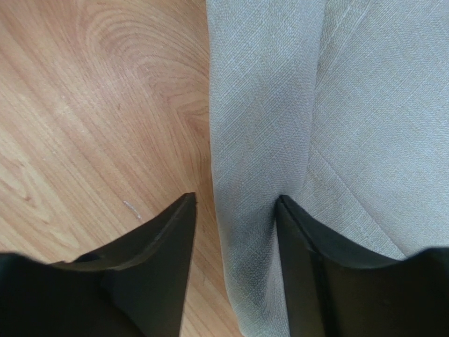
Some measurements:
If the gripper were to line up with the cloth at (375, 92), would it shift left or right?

Right.

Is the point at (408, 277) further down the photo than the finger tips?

Yes.

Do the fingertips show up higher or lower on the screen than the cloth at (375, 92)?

Lower.

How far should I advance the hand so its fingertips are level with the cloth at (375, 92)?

5.2 cm.

